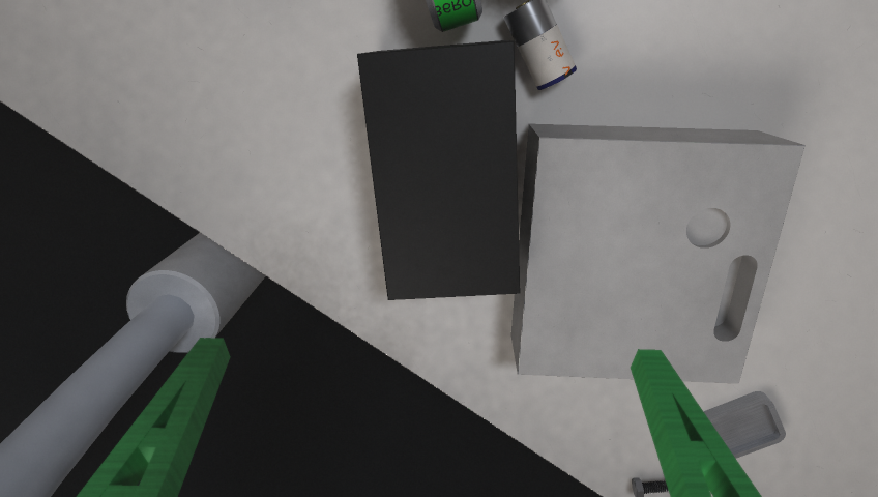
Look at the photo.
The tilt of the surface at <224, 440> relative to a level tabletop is 90 degrees.
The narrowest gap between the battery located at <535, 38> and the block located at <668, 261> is 1 inch.
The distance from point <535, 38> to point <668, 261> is 8 inches.
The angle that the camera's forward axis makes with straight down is 22 degrees.
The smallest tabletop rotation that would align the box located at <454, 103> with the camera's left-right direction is 86 degrees.
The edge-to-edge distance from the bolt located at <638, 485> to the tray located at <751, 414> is 2 inches.
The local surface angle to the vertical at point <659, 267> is 90 degrees.
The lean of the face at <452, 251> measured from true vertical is 90 degrees.
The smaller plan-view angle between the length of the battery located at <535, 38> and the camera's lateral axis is 61 degrees.
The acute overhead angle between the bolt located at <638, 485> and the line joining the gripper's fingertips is 10 degrees.
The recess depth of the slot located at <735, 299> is 1 inch.
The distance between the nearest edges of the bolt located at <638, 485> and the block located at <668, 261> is 7 inches.
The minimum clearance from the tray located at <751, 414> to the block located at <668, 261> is 3 inches.
